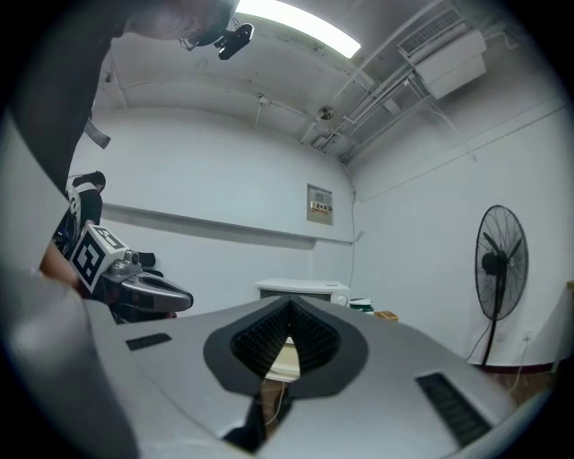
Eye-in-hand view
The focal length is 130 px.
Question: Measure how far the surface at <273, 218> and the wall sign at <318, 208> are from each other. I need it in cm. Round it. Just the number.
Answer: 73

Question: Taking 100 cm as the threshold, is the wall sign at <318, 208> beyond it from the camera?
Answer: Yes

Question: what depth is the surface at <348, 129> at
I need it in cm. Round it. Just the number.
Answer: 177

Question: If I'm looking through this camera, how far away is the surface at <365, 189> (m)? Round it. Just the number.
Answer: 1.97

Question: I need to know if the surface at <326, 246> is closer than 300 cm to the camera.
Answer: Yes

